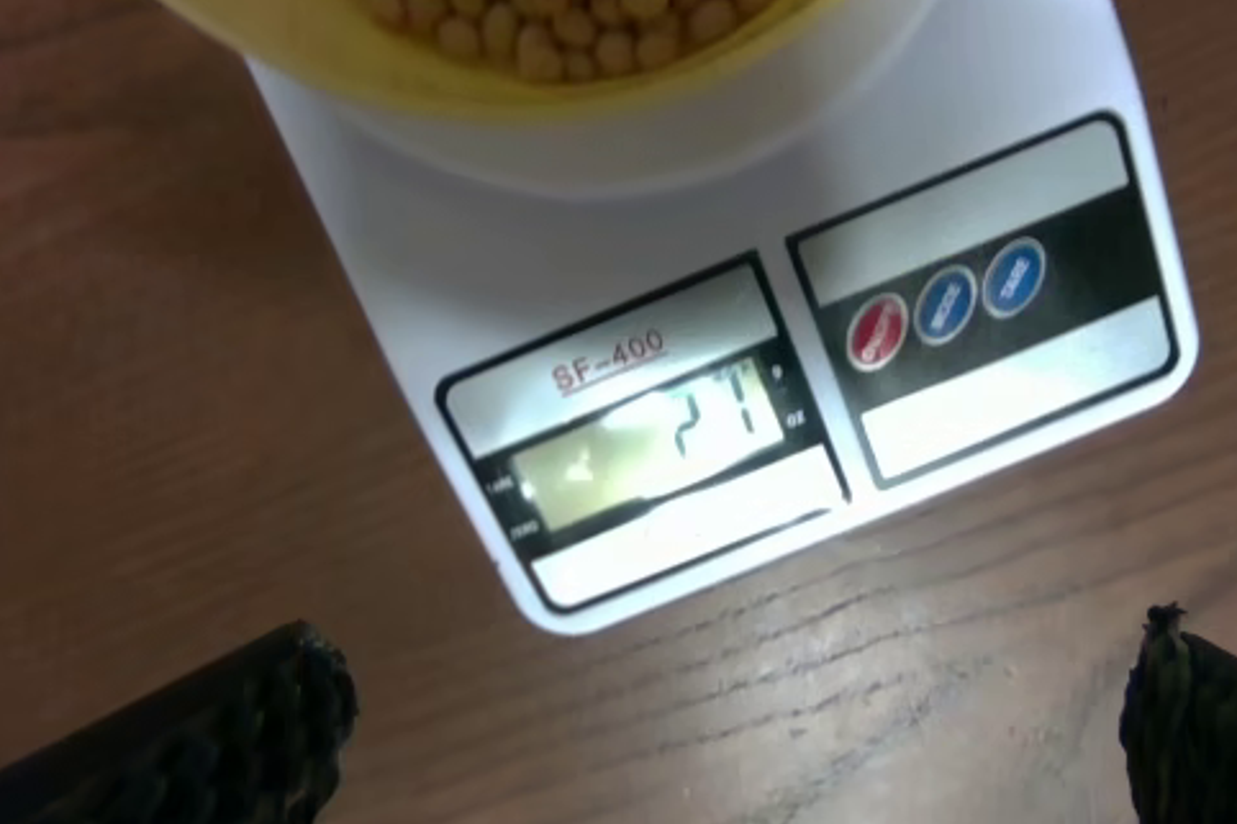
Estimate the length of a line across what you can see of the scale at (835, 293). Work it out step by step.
Real size ~ 15.1 cm
Edge pixels: (387, 359), (1146, 119)
Size in pixels = sqrt((1146 - 387)**2 + (359 - 119)**2) = 796 px
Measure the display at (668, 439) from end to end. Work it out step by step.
Real size ~ 5.2 cm
Edge pixels: (525, 498), (767, 399)
Size in pixels = sqrt((767 - 525)**2 + (498 - 399)**2) = 261 px
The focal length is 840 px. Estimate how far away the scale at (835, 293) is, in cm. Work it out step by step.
Depth = focal length * real size / size in pixels = 840 * 15.1 / 796 = 15.9 cm
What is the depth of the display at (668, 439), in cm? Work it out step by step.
Depth = focal length * real size / size in pixels = 840 * 5.2 / 261 = 16.7 cm
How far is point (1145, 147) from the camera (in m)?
0.159
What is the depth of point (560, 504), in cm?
16.7
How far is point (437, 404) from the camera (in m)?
0.160
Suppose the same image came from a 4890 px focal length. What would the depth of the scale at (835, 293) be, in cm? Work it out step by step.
Depth = focal length * real size / size in pixels = 4890 * 15.1 / 796 = 92.8 cm
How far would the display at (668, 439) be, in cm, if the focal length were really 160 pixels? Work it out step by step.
Depth = focal length * real size / size in pixels = 160 * 5.2 / 261 = 3.2 cm
